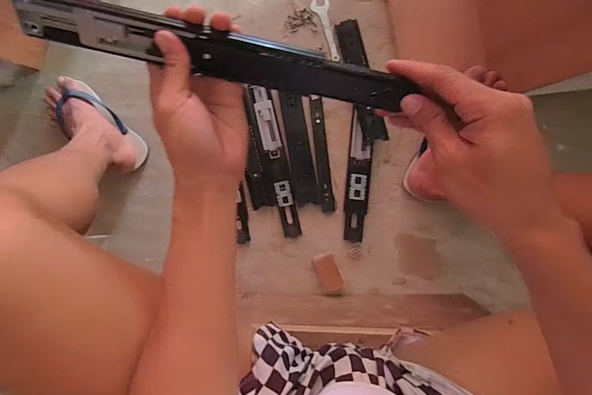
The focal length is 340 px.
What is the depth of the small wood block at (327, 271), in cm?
63.1
